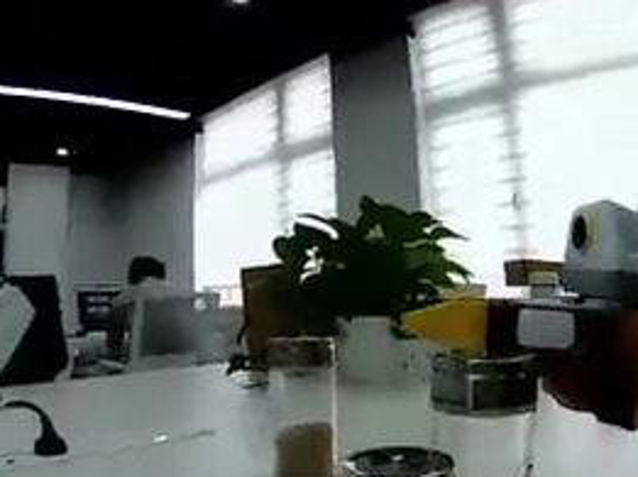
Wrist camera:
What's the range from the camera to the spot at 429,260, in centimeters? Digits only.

95.0

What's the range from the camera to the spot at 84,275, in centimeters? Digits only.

488.3

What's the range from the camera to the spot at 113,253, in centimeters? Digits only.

518.2

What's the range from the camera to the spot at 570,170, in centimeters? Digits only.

227.9

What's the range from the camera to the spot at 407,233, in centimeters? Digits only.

99.0

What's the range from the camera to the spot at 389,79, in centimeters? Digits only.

304.3

